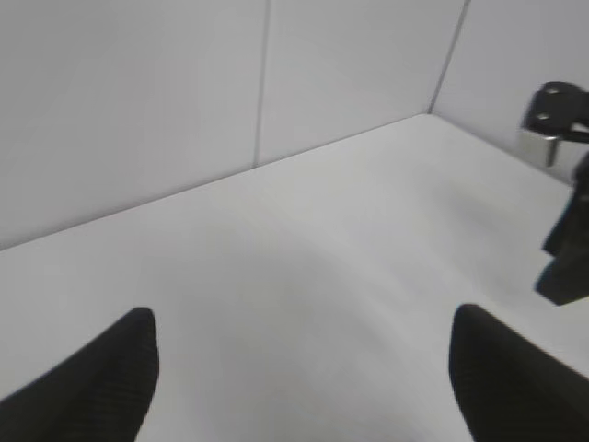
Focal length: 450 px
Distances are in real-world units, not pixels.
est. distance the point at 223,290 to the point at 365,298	0.138 meters
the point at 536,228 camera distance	0.574 meters
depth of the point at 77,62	0.380 meters
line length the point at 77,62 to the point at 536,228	0.542 meters
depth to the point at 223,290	0.427 meters
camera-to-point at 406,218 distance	0.553 meters
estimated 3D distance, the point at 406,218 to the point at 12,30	0.432 meters
